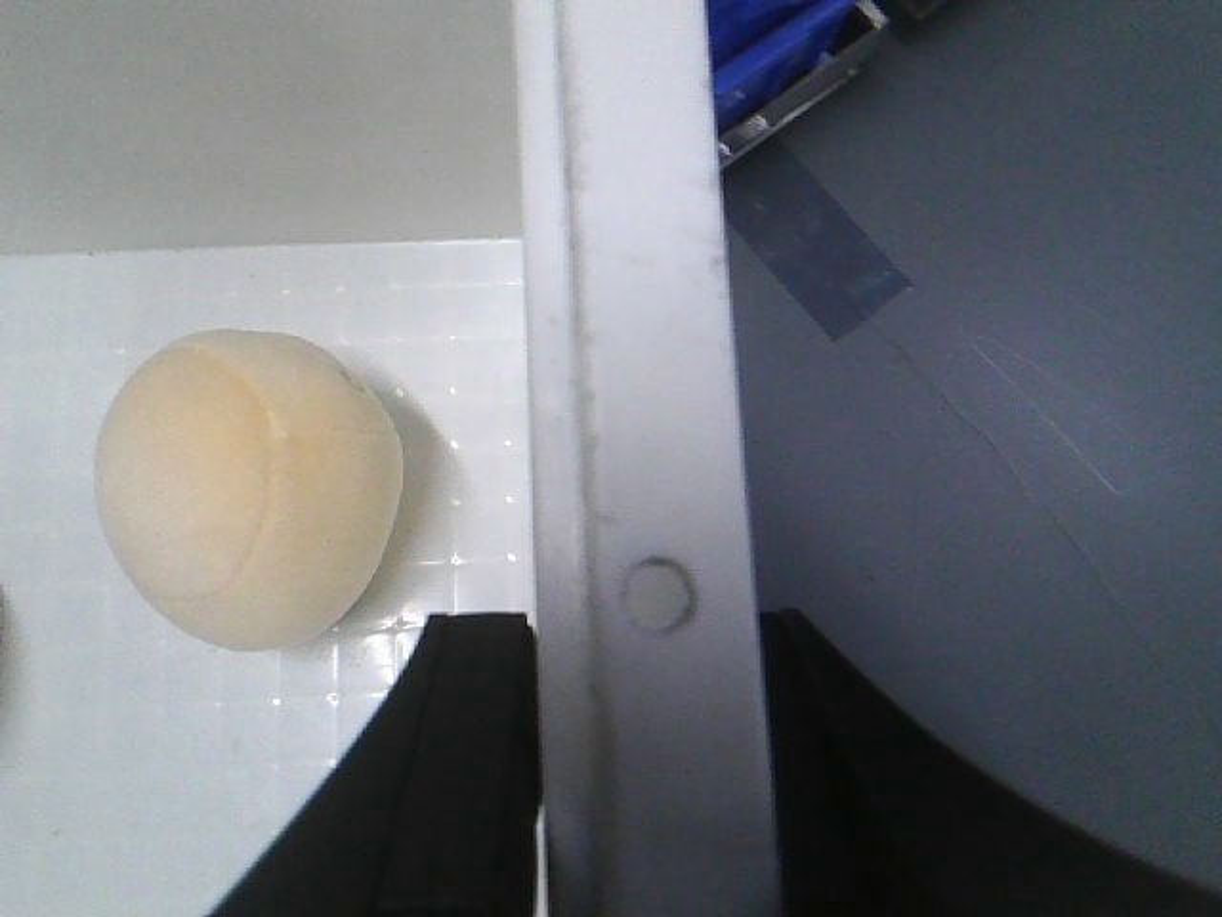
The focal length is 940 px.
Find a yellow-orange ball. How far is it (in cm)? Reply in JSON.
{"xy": [247, 488], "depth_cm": 23.5}
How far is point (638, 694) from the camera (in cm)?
7.7
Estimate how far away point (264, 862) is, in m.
0.071
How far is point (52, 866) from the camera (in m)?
0.282
